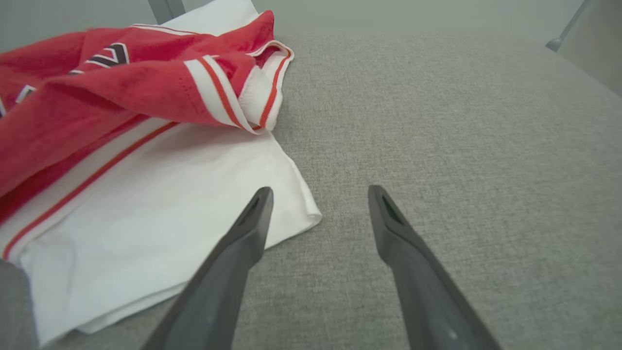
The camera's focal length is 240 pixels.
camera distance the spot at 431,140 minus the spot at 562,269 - 49 mm
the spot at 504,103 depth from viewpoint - 191 mm
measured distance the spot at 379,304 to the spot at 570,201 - 135 mm
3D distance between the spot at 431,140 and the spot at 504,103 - 90 mm
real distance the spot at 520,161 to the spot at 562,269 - 69 mm
